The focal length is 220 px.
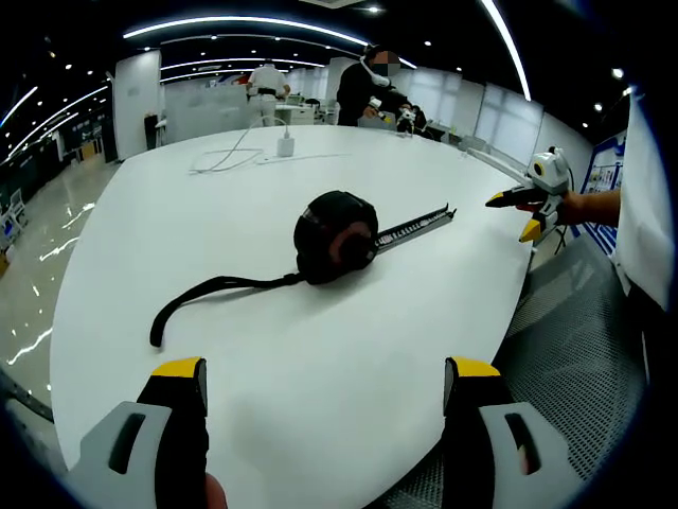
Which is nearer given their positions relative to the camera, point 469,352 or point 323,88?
point 469,352

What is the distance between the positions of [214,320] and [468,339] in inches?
10.12

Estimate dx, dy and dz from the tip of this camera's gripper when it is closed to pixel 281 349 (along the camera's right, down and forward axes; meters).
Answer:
(-0.047, 0.017, 0.056)

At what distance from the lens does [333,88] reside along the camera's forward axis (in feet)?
16.509

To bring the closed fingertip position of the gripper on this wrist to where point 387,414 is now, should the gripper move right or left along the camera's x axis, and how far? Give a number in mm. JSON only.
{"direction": "right", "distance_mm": 38}

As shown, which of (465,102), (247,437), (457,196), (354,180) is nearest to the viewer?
(247,437)

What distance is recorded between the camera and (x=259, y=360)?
161mm

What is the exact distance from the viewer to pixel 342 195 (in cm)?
20.2

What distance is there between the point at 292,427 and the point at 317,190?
377 millimetres

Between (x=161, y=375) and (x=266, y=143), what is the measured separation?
30.29 inches

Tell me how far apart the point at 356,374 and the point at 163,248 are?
0.278m

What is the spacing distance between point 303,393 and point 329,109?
18.872ft

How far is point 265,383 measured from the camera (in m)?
0.148

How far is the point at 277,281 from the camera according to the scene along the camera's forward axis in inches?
8.66

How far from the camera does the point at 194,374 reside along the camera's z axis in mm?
77

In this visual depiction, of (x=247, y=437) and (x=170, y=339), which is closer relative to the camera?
(x=247, y=437)

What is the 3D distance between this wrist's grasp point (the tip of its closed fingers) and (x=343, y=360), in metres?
0.064

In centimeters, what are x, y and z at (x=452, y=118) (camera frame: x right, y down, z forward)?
(302.5, -353.4, 428.1)

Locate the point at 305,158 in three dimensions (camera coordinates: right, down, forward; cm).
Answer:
(-7.5, -26.9, 56.4)

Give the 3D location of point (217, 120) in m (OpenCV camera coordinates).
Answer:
(-0.579, -0.687, 0.859)

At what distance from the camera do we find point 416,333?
7.95 inches

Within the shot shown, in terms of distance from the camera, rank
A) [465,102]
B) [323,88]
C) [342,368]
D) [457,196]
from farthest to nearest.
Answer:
1. [323,88]
2. [465,102]
3. [457,196]
4. [342,368]

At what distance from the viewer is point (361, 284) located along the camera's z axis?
0.791 feet

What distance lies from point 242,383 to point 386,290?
0.565 feet

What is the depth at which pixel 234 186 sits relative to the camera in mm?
391

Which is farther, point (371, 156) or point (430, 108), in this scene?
point (430, 108)

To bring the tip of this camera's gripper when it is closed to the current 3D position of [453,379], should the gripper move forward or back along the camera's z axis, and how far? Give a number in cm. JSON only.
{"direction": "back", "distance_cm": 3.2}
